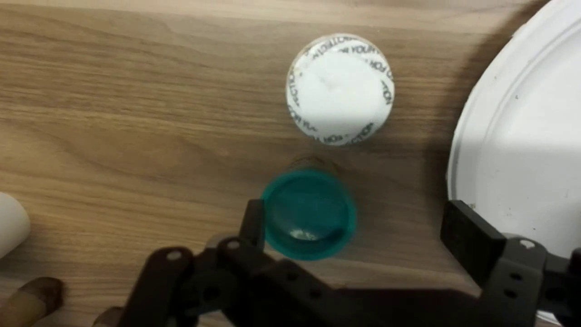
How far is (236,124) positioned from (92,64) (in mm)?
100

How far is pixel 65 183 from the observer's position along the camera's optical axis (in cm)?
24.2

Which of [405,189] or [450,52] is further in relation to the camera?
[405,189]

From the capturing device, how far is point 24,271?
0.271 m

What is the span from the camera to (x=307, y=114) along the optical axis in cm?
12.5

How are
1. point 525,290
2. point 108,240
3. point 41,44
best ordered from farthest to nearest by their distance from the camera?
point 108,240 → point 41,44 → point 525,290

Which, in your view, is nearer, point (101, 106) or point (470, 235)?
point (470, 235)

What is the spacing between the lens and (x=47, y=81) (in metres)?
0.221

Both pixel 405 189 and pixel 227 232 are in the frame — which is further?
pixel 227 232

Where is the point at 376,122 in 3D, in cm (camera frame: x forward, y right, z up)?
(12.3, 3.1, 1.6)

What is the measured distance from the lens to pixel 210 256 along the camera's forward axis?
0.115 m

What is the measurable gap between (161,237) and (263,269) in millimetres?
178

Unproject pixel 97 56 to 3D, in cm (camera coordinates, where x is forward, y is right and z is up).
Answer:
(21.3, -12.4, 7.0)

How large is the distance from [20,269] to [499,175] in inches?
14.26

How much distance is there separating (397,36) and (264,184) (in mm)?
122

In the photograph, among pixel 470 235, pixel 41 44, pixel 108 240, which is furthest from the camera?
pixel 108 240

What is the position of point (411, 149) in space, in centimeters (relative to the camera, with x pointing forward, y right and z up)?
(20.7, 7.4, 1.0)

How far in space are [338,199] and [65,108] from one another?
0.194 m

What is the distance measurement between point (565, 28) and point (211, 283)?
0.200 meters

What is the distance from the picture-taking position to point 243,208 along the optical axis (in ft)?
0.762

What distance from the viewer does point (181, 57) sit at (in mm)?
207

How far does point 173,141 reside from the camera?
0.734 ft

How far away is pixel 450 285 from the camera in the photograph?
0.232 meters
